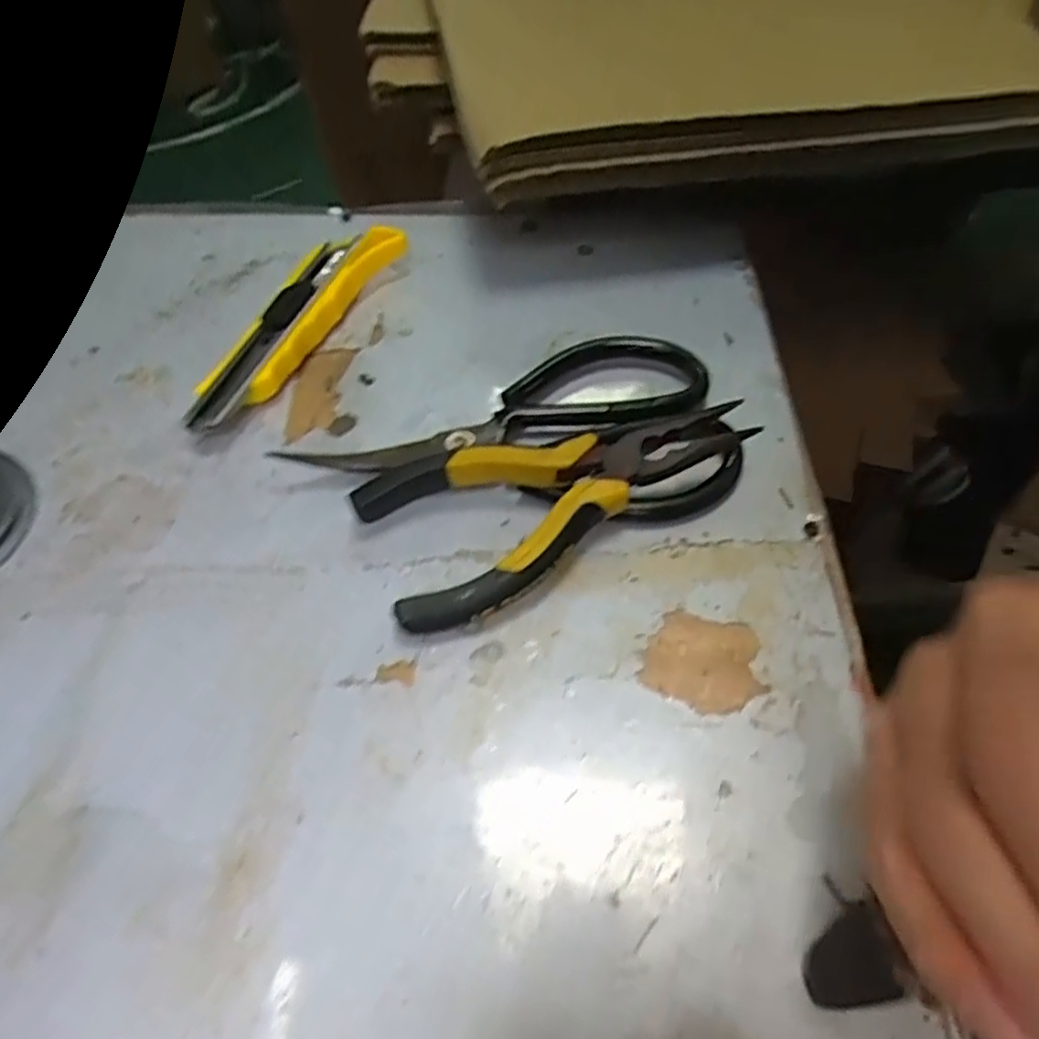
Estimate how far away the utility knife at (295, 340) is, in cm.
35.5
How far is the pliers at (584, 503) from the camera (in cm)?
28.7
